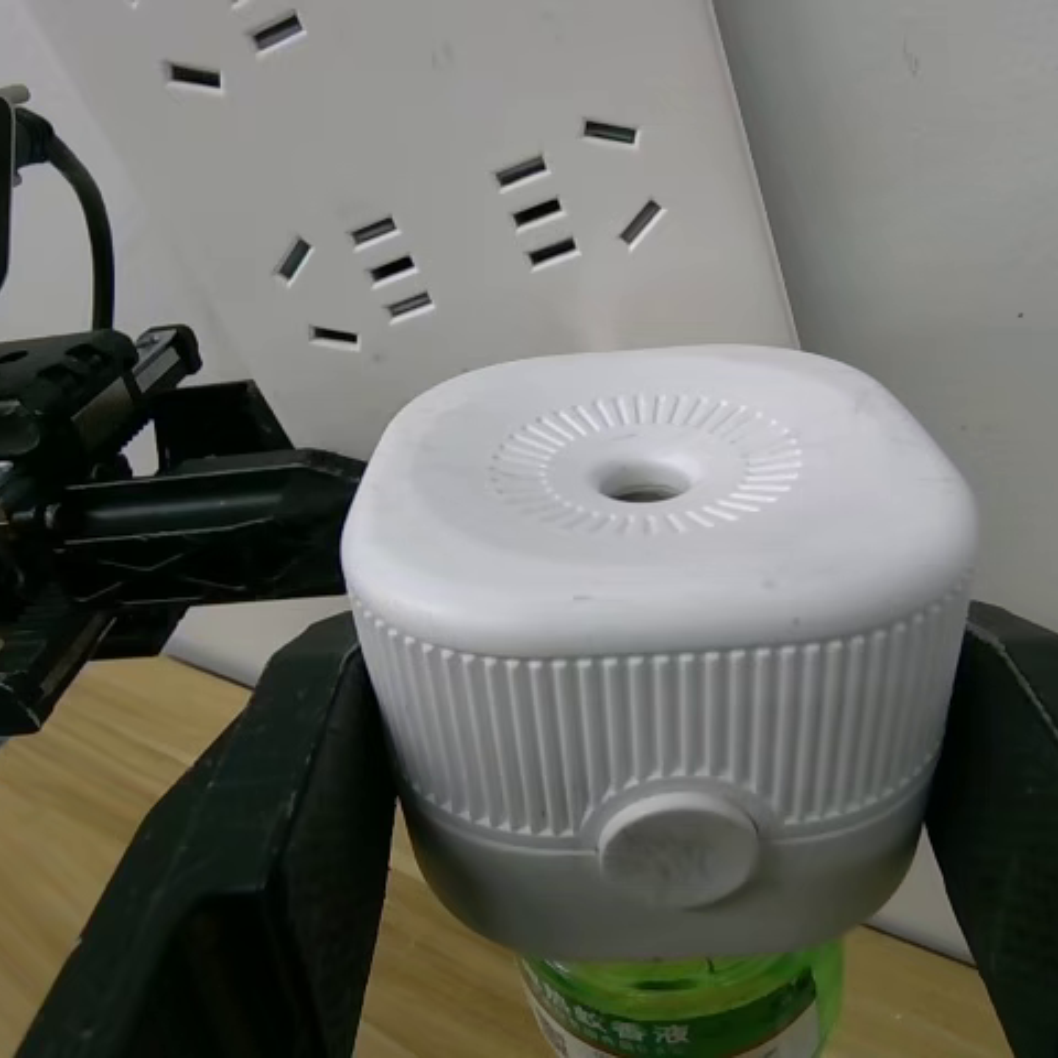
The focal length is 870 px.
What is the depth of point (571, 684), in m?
0.064
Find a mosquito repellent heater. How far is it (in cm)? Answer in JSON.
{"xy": [660, 651], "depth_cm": 6.3}
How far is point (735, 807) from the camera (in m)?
0.069
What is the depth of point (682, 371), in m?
0.100
